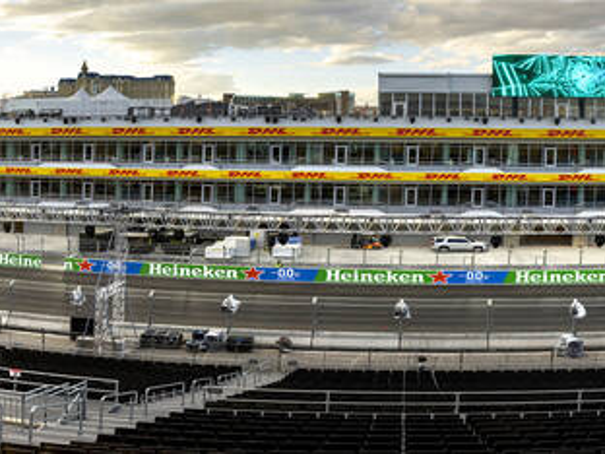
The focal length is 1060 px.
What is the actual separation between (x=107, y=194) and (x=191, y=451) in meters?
35.7

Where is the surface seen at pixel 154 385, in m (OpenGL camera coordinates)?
(-3.55, -3.79, -25.60)

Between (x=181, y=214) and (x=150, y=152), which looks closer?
(x=181, y=214)

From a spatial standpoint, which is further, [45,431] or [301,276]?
[301,276]

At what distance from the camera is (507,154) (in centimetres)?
4734

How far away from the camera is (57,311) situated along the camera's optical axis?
121ft

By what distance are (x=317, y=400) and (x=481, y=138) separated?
24303mm

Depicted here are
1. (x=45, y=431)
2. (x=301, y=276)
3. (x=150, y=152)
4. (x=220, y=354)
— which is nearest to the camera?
(x=45, y=431)

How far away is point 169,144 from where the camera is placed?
165 feet

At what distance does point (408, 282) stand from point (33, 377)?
14641mm

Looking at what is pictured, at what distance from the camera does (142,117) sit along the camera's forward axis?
50.6 m

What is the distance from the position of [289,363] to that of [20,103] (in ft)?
140

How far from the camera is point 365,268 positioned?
119ft

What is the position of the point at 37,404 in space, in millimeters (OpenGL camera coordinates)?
(-5546, -3719, -22425)

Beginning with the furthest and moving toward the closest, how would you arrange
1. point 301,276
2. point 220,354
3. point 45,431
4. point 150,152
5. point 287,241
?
1. point 150,152
2. point 287,241
3. point 301,276
4. point 220,354
5. point 45,431

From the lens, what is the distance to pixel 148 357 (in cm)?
3009

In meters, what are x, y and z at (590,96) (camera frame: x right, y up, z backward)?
(13.31, 6.05, -48.84)

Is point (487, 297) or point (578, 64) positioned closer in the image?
point (487, 297)

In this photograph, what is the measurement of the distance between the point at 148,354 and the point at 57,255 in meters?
12.9

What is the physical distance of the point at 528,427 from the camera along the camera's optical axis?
20751mm

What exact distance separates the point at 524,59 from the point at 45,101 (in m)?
28.8

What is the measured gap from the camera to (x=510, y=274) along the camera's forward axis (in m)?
37.8

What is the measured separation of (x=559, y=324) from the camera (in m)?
34.7
